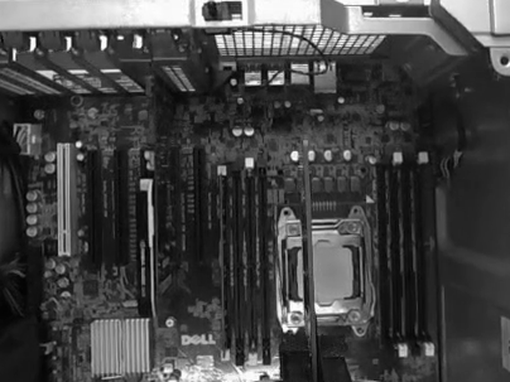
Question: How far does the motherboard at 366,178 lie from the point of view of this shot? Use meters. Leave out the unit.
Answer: 0.396

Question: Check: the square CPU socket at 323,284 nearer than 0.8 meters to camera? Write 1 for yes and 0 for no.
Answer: 1

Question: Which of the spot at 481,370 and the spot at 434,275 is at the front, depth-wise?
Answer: spot at 481,370

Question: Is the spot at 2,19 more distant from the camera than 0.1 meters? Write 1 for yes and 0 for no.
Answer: 1

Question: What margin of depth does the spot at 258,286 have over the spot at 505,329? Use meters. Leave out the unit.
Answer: 0.108

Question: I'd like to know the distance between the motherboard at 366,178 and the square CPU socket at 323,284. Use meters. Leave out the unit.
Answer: 0.090

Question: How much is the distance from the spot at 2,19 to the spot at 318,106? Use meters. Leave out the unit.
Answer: 0.231

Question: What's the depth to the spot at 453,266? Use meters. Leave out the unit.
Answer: 0.369

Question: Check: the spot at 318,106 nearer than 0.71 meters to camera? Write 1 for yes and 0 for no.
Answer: 1

